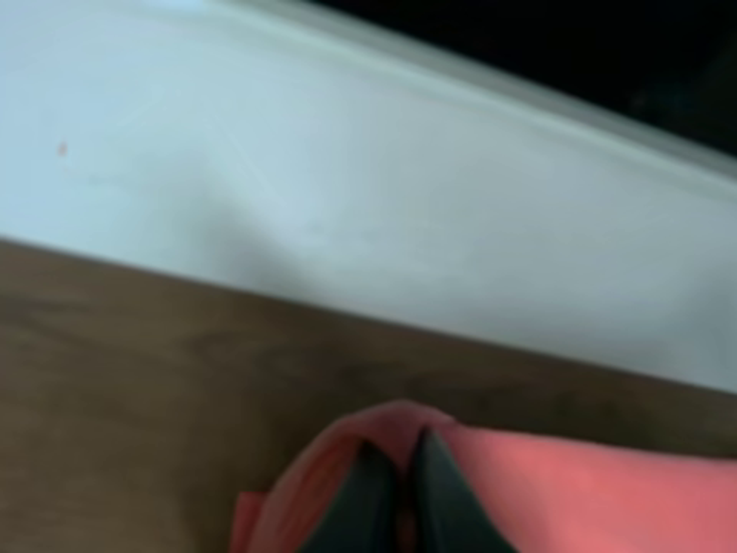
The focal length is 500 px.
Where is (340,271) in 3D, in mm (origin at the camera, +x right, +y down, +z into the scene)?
(-37, -7, 675)

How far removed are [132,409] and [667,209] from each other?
2.166ft

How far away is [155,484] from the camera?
1.718ft

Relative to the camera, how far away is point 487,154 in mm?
532

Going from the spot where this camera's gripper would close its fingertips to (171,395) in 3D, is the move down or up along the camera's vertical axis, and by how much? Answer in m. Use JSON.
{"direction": "down", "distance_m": 0.103}

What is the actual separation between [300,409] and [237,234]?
23.1 cm

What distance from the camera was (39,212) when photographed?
2.020 feet

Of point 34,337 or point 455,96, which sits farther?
point 34,337

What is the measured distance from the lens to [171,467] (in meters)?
0.54

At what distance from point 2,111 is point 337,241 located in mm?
366

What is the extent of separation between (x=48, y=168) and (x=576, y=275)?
0.65 meters

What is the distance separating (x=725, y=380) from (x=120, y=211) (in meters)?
1.00

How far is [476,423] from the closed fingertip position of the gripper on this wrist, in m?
0.63

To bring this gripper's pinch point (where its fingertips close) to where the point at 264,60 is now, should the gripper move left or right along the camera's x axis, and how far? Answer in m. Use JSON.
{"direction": "left", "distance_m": 0.101}

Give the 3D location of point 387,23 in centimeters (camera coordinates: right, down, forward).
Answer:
(1.9, -24.4, 47.9)

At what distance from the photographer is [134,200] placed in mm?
598

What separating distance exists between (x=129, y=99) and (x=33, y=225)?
242mm

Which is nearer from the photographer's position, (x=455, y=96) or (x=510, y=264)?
(x=455, y=96)

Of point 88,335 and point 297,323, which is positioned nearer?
point 88,335

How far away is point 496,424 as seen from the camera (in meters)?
0.69

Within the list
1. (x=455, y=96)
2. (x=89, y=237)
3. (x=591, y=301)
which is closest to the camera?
(x=455, y=96)

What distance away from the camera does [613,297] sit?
2.276ft

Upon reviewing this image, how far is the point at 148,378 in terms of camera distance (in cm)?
59.5

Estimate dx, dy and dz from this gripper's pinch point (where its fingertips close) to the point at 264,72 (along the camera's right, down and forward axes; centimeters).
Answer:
(-10.3, -22.7, 38.4)

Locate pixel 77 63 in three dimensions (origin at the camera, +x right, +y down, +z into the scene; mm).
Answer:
(-270, -198, 480)

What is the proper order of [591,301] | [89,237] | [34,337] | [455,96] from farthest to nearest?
[591,301] → [89,237] → [34,337] → [455,96]

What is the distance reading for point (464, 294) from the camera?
2.300ft
